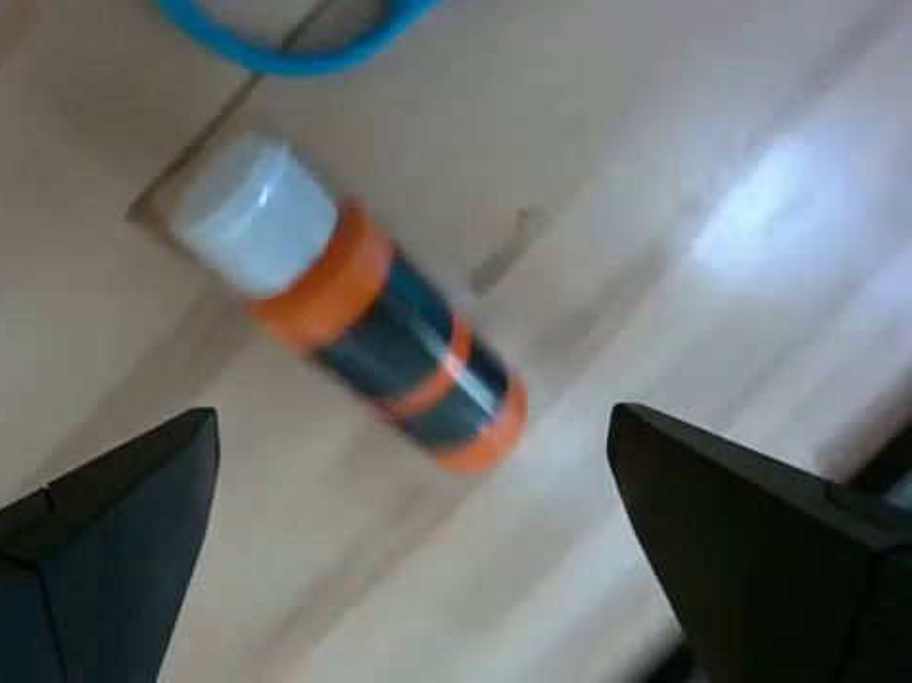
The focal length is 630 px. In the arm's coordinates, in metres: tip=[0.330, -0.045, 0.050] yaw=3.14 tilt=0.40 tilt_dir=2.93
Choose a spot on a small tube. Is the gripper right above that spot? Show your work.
Small tube: at (346, 327)
Spot straight below the gripper: (363, 359)
Error right in the image ~ -0.004 m
Error up in the image ~ 0.008 m
Image right, in the arm's axes = (cos(yaw), sin(yaw)) = (cos(3.14), sin(3.14)) = (-1.000, 0.002)
Image up, in the arm's axes = (-sin(yaw), cos(yaw)) = (-0.002, -1.000)
Move = error right * image right + error up * image up = -0.004 * (-1.000, 0.002) + 0.008 * (-0.002, -1.000) = (0.004, -0.008) m
Target = tip + move = (0.330, -0.045) + (0.004, -0.008) = (0.334, -0.053) m
Distance to move = sqrt(0.004**2 + (-0.008)**2) = 0.009 m
Lined up (within 0.02 m)? 0.009 < 0.02, so yes
